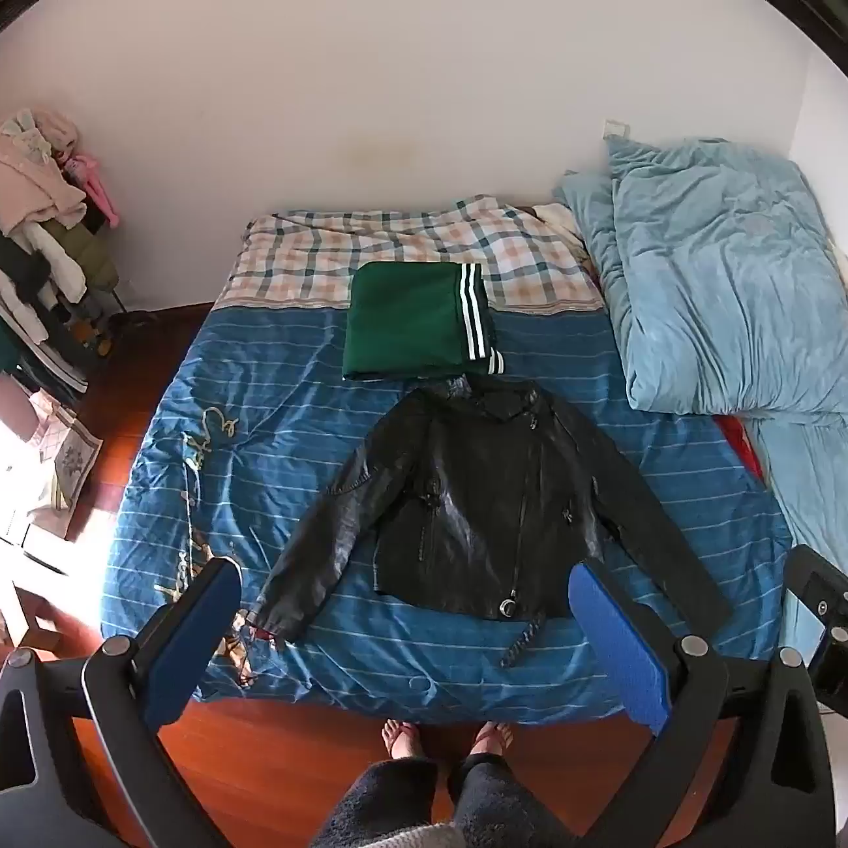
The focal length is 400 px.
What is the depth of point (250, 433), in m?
0.757
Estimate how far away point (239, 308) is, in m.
0.962
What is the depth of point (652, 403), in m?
0.670
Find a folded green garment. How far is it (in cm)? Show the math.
Location: (416, 320)
Edge pixels: (347, 321), (492, 321)
Apparent size = 492 - 347 = 145 px
True size ≈ 28.3 cm
Depth = focal length * true size / apparent size = 400 * 28.3 / 145 = 78.1 cm
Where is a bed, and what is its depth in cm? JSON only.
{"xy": [692, 469], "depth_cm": 63.6}
